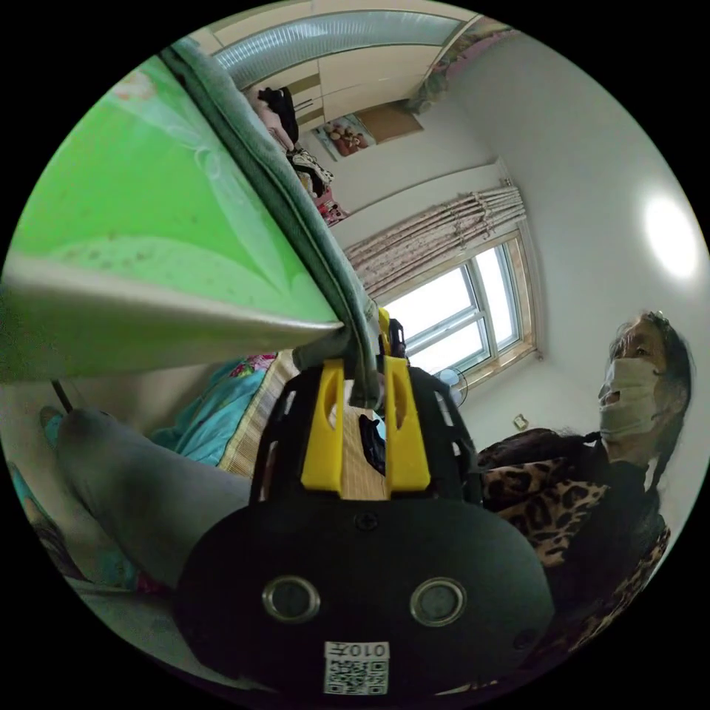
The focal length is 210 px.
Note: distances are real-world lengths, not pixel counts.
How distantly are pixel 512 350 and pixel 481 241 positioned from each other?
193.5 centimetres

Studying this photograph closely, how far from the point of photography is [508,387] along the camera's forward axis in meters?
2.643

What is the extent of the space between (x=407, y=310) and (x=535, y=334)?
2.171 metres

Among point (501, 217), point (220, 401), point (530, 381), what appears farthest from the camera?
point (530, 381)

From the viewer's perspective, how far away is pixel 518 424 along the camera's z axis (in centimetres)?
218.9

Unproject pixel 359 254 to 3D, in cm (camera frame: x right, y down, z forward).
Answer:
(1.7, -102.1, 181.7)

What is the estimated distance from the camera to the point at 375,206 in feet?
5.672

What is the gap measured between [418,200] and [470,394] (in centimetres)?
272.3

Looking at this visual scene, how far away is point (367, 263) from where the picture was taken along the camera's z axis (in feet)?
5.876

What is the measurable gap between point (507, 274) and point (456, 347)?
1331 millimetres

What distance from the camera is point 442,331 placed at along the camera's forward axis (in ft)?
9.042

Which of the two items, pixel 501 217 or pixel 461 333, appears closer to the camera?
pixel 501 217

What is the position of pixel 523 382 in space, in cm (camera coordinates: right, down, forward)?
(252.2, 31.2, 254.2)

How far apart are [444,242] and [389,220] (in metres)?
0.592

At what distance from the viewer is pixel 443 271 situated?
6.694 feet

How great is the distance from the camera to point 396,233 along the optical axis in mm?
1729

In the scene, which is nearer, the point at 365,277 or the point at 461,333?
the point at 365,277

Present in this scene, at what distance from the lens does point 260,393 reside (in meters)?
0.576

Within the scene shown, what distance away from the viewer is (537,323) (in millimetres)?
2422

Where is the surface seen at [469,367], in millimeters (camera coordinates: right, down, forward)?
(1752, 92, 2982)

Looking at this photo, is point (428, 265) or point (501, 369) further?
point (501, 369)

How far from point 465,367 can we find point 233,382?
10.545 feet

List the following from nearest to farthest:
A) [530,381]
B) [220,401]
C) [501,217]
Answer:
[220,401] → [501,217] → [530,381]
